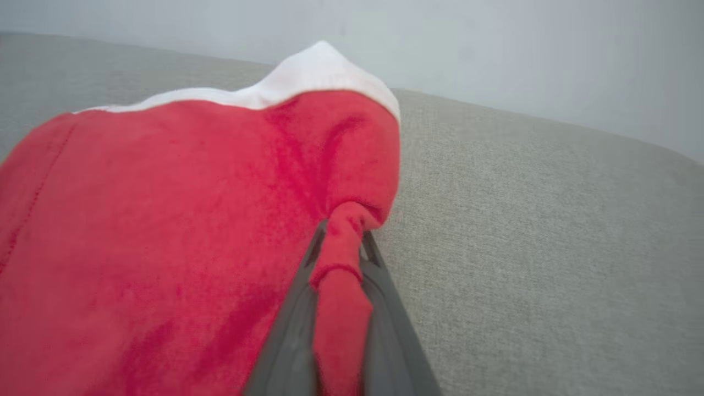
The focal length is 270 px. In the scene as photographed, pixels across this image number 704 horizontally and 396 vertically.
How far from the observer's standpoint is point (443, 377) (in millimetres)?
112

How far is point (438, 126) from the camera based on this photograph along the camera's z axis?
23.4cm

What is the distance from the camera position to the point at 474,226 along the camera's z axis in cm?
16.3

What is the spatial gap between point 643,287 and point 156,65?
1.413 ft

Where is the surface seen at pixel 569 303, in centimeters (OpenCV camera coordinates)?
(11.4, 4.6, 13.8)

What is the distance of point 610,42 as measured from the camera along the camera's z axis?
0.32 metres

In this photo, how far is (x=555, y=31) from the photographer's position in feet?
1.09

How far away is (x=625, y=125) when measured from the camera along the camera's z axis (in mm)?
393

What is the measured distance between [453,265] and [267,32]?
44.4 cm

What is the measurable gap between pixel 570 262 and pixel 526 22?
0.34m

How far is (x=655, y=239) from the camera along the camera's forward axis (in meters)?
0.17

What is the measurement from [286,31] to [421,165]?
13.78 inches

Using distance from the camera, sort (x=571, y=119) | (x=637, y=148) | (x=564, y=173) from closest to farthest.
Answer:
(x=564, y=173), (x=637, y=148), (x=571, y=119)

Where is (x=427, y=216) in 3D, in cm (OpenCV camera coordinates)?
(4.5, 0.0, 16.4)

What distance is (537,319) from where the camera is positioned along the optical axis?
132mm

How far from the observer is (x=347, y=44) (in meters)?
0.39

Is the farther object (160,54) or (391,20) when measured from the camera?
(391,20)

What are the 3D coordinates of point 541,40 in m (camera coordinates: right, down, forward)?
(0.246, -0.233, 0.342)

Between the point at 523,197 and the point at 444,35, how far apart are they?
0.968ft

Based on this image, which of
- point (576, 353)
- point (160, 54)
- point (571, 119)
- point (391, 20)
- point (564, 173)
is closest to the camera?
point (576, 353)

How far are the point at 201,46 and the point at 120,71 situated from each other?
24.4 cm

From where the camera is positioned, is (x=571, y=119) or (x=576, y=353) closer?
(x=576, y=353)

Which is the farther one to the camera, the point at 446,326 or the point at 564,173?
the point at 564,173
